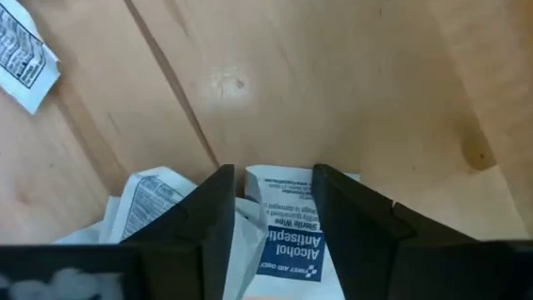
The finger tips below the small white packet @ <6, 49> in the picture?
Yes.
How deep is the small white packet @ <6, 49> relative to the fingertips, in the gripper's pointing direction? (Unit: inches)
0.7 in.
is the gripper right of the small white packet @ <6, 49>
Yes.
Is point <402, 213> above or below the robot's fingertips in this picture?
Below.
